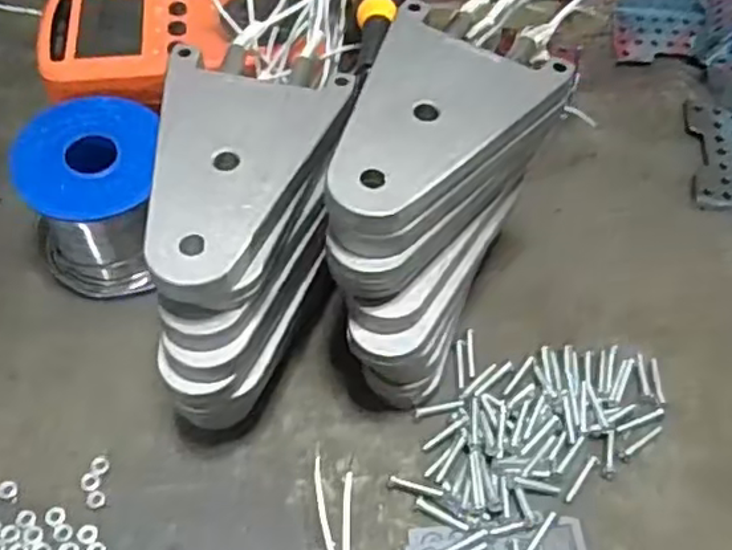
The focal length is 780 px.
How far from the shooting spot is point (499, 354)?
13.44 inches

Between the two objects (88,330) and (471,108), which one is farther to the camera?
(88,330)

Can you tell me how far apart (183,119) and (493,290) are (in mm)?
166

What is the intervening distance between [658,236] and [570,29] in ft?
0.514

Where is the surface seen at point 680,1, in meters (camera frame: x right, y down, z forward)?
(0.192, -0.167, 0.470)

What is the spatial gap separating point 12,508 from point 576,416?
0.734ft

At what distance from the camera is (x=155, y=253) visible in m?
0.239

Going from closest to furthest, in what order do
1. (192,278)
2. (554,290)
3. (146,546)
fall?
(192,278), (146,546), (554,290)

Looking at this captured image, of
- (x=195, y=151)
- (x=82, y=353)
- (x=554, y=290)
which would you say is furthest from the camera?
(x=554, y=290)

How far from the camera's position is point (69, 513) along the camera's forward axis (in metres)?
0.292

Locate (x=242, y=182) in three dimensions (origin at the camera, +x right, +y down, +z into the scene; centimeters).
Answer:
(-4.1, -3.1, 25.7)

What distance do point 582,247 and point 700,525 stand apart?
135mm

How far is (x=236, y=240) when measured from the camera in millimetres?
244

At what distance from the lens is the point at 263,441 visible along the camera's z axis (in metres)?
0.316

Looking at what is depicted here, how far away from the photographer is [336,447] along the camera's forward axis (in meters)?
0.316

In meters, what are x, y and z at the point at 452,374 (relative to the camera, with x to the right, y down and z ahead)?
(0.038, 0.043, 0.335)

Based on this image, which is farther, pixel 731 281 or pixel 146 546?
pixel 731 281

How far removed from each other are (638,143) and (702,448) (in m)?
0.169

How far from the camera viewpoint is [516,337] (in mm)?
347

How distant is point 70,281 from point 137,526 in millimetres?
113

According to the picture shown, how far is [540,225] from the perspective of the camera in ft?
1.259

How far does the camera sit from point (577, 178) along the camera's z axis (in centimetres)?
40.0

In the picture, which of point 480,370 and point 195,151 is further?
point 480,370
